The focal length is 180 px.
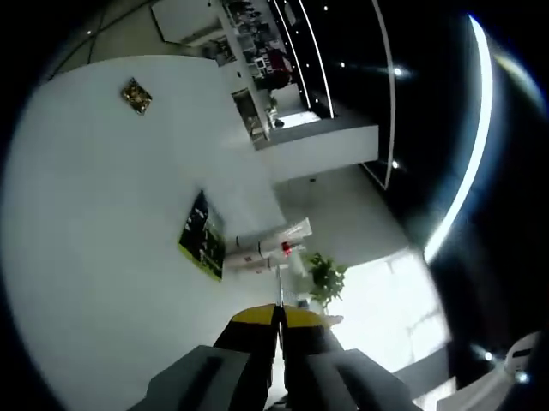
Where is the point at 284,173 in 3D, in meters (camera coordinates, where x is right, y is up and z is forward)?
(0.057, 0.830, 2.890)

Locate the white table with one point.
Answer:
(103,214)

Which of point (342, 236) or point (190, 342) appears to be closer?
point (190, 342)

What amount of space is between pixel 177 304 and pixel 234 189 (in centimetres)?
39.8

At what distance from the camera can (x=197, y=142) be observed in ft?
1.164

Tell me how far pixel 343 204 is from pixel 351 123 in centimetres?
142.9

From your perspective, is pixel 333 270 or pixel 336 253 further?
pixel 336 253

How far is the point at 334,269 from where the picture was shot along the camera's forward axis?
1.205 meters

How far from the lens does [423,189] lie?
2212 mm

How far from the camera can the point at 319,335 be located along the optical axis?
7.3 centimetres

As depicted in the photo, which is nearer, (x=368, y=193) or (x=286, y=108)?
(x=368, y=193)

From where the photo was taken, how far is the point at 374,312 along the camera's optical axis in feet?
6.674

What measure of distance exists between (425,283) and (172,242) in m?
3.065

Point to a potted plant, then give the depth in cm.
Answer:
(324, 278), 112.8 cm

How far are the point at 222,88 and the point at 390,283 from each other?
283.6cm

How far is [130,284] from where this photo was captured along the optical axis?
13.5cm

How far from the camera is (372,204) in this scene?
9.771ft

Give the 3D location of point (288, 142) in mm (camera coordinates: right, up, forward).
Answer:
(115, 1210, 2497)

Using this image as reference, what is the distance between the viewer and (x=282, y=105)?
5402mm
